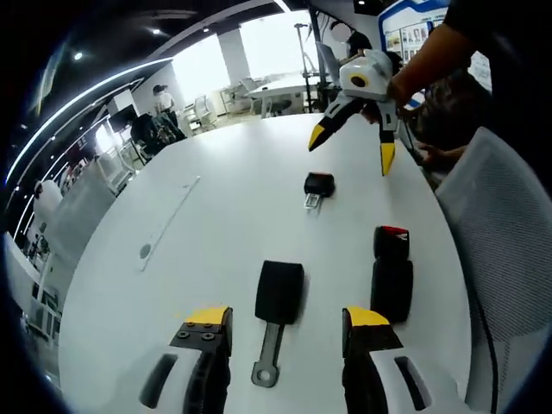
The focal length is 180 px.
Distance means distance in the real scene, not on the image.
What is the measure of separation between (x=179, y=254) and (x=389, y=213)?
0.383m

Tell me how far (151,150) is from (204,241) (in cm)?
278.6

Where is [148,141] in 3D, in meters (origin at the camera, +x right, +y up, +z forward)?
(-2.023, 1.180, 1.963)

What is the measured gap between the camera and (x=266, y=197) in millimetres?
352

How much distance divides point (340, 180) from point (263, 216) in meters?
0.166

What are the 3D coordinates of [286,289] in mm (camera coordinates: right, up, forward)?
(2, -79, 201)

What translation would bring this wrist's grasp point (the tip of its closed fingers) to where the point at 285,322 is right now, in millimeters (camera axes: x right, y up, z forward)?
(-4, -57, 70)

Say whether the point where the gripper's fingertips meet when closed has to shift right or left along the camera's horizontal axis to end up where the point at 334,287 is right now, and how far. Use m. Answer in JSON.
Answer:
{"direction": "right", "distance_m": 0.059}

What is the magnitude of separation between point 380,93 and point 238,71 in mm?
4391

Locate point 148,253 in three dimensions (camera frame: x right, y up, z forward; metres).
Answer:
(-0.303, -0.073, 0.320)

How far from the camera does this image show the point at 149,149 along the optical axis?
2050 mm

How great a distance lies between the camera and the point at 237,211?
0.342m

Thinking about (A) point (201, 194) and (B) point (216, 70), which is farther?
(B) point (216, 70)

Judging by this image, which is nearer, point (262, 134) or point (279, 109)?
point (262, 134)

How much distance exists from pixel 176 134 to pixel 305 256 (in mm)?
3087

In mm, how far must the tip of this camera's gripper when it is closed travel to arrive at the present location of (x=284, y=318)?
88

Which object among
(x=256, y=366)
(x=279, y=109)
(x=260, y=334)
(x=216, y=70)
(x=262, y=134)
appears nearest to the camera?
(x=256, y=366)

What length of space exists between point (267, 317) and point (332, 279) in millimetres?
97

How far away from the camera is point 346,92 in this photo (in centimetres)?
23.1

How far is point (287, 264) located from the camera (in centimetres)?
21.9

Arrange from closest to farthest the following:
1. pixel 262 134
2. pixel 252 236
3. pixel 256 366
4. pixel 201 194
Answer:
pixel 256 366, pixel 252 236, pixel 201 194, pixel 262 134

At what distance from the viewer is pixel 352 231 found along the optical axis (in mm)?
266

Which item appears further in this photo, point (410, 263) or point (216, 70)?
point (216, 70)

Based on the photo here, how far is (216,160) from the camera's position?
20.31 inches

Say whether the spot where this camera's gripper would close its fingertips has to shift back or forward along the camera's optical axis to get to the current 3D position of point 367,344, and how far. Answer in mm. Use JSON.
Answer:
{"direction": "back", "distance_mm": 52}

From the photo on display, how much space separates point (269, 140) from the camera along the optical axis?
532 millimetres

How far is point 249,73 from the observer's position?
9.966 feet
